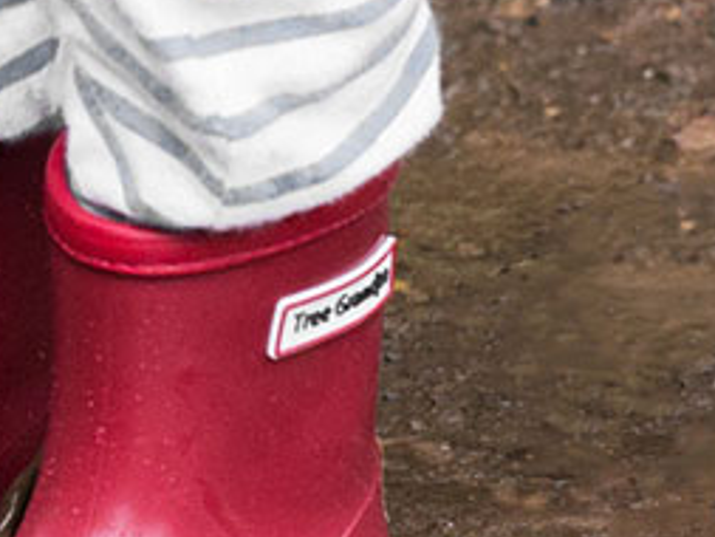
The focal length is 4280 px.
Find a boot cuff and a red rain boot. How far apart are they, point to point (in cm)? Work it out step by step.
Boot cuff: at (199, 244), depth ≈ 119.6 cm
Red rain boot: at (173, 521), depth ≈ 123.4 cm
Difference across the image ≈ 8.0 cm
Depth difference = 123.4 - 119.6 = 3.8 cm
Total distance = sqrt(difference across the image^2 + depth difference^2) = sqrt(8.0^2 + 3.8^2) = 8.9 cm
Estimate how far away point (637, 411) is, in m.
1.420
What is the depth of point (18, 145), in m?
1.309
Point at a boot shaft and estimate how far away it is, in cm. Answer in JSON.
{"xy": [224, 357], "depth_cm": 121.8}
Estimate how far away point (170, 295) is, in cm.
120.4
